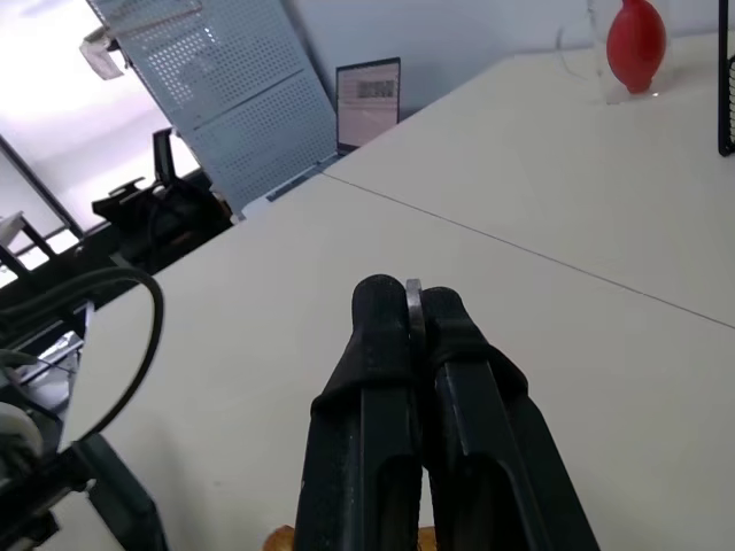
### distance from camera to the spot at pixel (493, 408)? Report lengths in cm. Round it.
Its depth is about 6 centimetres.

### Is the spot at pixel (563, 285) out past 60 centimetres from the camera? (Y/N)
N

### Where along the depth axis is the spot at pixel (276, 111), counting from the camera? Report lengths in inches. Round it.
54 inches, roughly.

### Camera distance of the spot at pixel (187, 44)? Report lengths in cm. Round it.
It's 124 centimetres away.

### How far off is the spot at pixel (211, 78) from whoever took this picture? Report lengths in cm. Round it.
Somewhere near 129 centimetres.

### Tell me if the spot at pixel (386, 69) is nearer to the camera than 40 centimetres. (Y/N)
N

